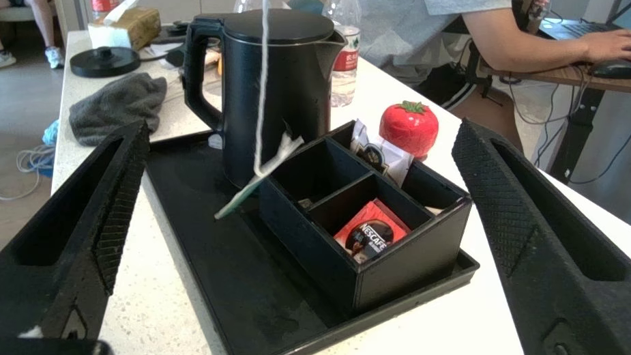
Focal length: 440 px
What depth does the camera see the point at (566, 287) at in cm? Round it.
I'd say 8 centimeters.
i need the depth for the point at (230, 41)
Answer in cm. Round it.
45 centimeters from the camera.
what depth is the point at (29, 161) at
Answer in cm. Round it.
Estimated at 208 centimeters.
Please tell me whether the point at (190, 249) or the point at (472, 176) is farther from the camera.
The point at (190, 249) lies farther out.
